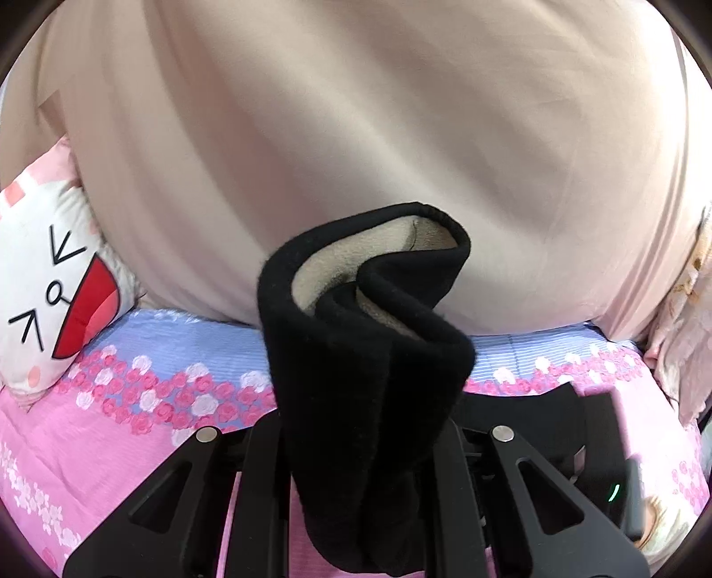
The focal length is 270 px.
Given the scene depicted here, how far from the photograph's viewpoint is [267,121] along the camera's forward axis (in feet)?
0.646

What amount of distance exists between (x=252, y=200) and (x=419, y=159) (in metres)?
0.172

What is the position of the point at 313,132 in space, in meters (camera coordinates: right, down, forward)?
(-0.034, -0.133, 0.203)

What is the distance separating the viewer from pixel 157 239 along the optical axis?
298mm

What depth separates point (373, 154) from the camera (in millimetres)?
215

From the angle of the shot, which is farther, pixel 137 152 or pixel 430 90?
pixel 137 152

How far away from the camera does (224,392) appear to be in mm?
316

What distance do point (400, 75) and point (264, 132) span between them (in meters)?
0.127

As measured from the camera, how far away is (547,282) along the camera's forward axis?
1.020 ft

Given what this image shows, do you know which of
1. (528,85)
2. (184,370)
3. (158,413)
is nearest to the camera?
(528,85)

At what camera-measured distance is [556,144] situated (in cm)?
19.2

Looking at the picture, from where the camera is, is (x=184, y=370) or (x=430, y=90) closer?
(x=430, y=90)

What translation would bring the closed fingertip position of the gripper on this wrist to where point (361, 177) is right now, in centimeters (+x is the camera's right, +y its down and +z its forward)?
(0.7, -13.3, 9.6)

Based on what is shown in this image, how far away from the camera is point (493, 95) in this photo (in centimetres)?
17.2

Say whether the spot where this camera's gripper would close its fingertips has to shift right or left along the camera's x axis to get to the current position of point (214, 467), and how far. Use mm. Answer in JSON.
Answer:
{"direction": "left", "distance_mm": 40}

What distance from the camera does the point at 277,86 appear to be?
0.175 metres

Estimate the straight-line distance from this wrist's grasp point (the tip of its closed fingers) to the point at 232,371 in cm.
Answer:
29.2

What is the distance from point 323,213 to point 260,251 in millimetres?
105

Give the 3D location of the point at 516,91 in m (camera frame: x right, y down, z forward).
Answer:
(0.148, -0.180, 0.166)

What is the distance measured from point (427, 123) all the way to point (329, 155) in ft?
0.297

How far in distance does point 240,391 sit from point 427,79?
1.334ft

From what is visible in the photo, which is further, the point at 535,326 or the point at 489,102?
the point at 535,326

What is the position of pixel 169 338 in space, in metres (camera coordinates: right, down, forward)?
(-0.307, 0.082, 0.375)

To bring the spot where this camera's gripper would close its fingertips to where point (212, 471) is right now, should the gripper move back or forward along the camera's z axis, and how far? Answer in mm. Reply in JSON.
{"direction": "back", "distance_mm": 74}

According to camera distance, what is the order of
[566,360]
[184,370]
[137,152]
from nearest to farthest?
[137,152], [184,370], [566,360]

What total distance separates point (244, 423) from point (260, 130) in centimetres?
31.8

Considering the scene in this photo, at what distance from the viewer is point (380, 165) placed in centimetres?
22.1
